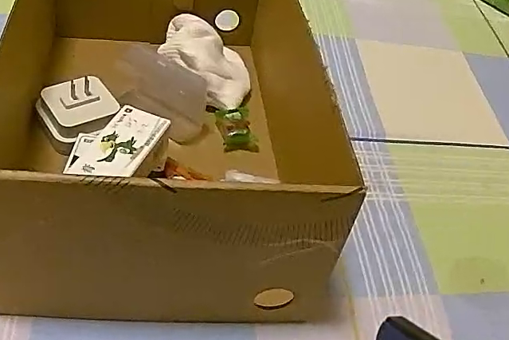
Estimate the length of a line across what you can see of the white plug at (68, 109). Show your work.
Physical span ≈ 6.5 cm
Edges: (44, 129), (103, 83)
Span in pixels = √((103 - 44)² + (129 - 83)²) = 75 px
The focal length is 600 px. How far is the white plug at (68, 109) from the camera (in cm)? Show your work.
Distance from the camera = focal length · physical span / span in pixels = 600 · 6.5 / 75 = 52.0 cm
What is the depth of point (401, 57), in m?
0.643
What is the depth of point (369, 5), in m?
0.719
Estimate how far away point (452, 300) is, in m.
0.411
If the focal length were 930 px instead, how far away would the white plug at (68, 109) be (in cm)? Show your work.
Distance from the camera = focal length · physical span / span in pixels = 930 · 6.5 / 75 = 80.6 cm
